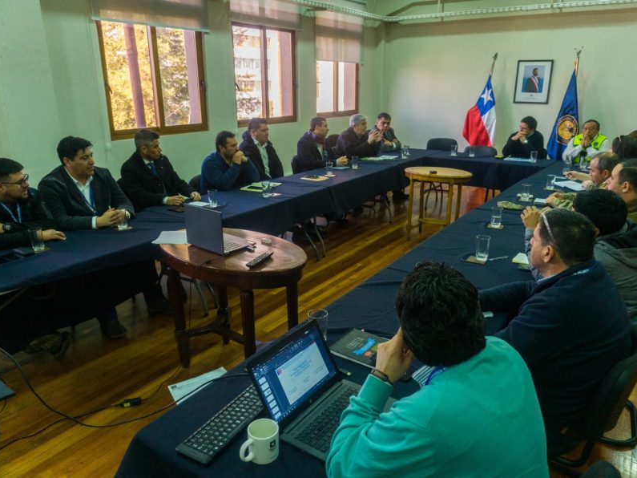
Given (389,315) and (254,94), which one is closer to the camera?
(389,315)

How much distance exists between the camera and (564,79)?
679cm

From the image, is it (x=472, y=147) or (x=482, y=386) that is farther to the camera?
(x=472, y=147)

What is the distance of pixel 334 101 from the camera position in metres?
7.98

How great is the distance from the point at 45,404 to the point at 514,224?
2923mm

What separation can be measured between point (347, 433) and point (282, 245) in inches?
63.4

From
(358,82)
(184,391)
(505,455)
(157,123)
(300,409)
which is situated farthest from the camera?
(358,82)

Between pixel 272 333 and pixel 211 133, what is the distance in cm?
361

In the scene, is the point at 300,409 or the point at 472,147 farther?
the point at 472,147

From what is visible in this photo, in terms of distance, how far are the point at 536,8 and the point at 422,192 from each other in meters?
3.61

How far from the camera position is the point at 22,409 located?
232 centimetres

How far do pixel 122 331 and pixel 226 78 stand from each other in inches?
156

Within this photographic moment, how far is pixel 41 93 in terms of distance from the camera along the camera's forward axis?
4029 mm

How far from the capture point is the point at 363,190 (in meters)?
4.72

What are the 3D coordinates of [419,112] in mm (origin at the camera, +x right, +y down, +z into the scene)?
(1863, -2324, 8304)

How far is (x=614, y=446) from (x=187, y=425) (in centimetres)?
196

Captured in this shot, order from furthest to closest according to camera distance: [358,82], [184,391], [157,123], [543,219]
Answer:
[358,82], [157,123], [184,391], [543,219]

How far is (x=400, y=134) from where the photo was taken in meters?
8.65

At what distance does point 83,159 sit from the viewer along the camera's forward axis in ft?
9.97

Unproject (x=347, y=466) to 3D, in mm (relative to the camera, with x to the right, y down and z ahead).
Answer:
(57, 445, 886)

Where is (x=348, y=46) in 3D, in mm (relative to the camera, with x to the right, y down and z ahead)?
(522, -3266, 7701)

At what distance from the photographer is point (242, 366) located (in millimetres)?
1388

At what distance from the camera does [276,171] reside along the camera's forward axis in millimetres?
4941
